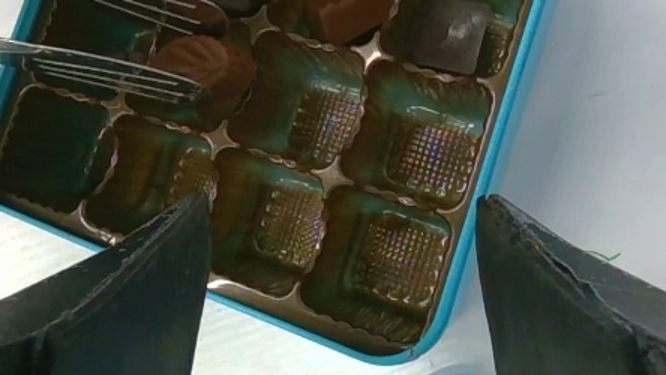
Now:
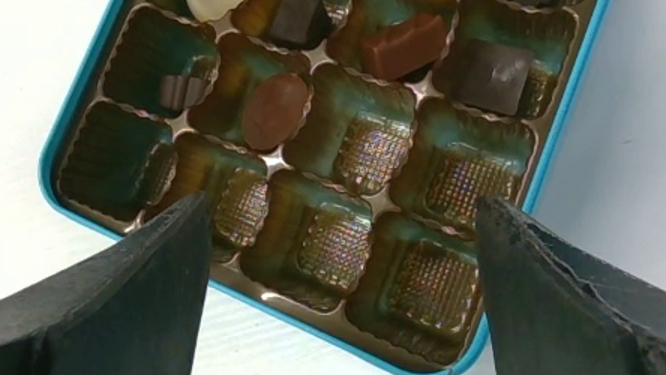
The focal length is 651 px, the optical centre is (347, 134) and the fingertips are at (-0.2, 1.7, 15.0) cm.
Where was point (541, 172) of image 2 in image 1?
[500, 133]
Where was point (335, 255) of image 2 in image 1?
[296, 234]
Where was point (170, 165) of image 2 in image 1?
[112, 150]
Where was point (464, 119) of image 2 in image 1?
[418, 81]
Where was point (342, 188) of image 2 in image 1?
[293, 163]
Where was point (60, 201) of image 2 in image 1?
out of view
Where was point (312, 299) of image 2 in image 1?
[264, 283]
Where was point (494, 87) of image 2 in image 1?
[450, 45]
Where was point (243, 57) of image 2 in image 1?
[181, 31]
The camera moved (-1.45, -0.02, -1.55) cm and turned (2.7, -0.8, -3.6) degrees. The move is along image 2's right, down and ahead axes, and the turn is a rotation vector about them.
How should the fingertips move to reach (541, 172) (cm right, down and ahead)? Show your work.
Match in image 1: (500, 133)
Lens distortion: small
With the camera's turn undone = (500, 133) rotated by (-2.7, 0.8, 3.6) degrees = (509, 174)
Disparity in x = 509 - 541 = -32 px
Pixels from centre = 509 - 347 = 162 px
Depth = (focal length × move right - pixels from centre × move ahead) / disparity = (651 × (-1.45) - 162 × (-1.55)) / (-32) = (-943.95 - (-251.1)) / (-32) = -692.85 / (-32) = 21.7 cm
Right of the camera = (x - centre x) × depth / focal length = (541 - 347) × 21.7 / 651 = 6.5 cm
Down from the camera = (y - centre y) × depth / focal length = (172 - 134) × 21.7 / 651 = 1.3 cm
Offset = (right, down, depth) - fingertips = (6.5, 1.3, 21.7) - (-0.2, 1.7, 15.0) = (6.7, -0.4, 6.7) cm
Between the fingers? no
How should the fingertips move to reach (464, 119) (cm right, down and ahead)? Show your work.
Match in image 1: (418, 81)
Lens distortion: small
With the camera's turn undone = (418, 81) rotated by (-2.7, 0.8, 3.6) degrees = (429, 117)
Disparity in x = 429 - 464 = -35 px
Pixels from centre = 429 - 347 = 82 px
Depth = (focal length × move right - pixels from centre × move ahead) / disparity = (651 × (-1.45) - 82 × (-1.55)) / (-35) = (-943.95 - (-127.1)) / (-35) = -816.85 / (-35) = 23.3 cm
Right of the camera = (x - centre x) × depth / focal length = (464 - 347) × 23.3 / 651 = 4.2 cm
Down from the camera = (y - centre y) × depth / focal length = (119 - 134) × 23.3 / 651 = -0.5 cm
Offset = (right, down, depth) - fingertips = (4.2, -0.5, 23.3) - (-0.2, 1.7, 15.0) = (4.4, -2.2, 8.3) cm
Between the fingers? no
